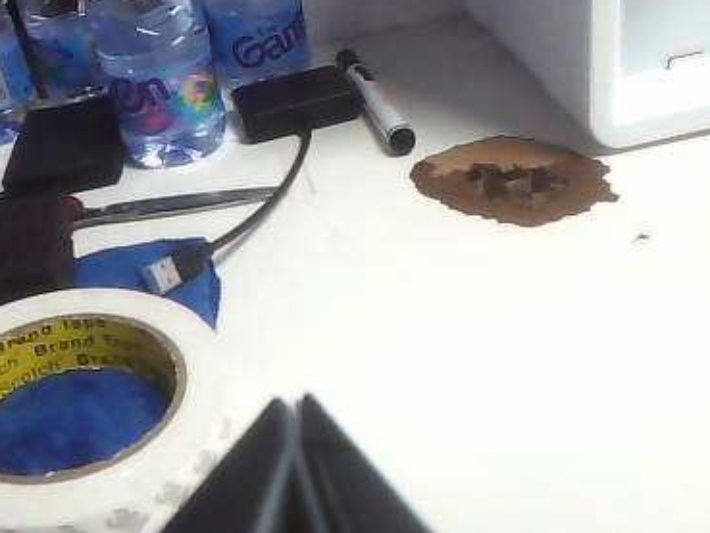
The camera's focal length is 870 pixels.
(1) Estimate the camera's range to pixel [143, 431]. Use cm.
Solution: About 30.2 cm from the camera.
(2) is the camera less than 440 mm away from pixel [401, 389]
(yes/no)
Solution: yes
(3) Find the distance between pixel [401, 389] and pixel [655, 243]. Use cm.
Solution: Somewhere around 13.9 cm.
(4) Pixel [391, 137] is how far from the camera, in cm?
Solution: Somewhere near 49.5 cm.
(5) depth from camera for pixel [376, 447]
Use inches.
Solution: Maybe 12.9 in.
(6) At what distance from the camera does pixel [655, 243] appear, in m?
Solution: Depth: 0.399 m.
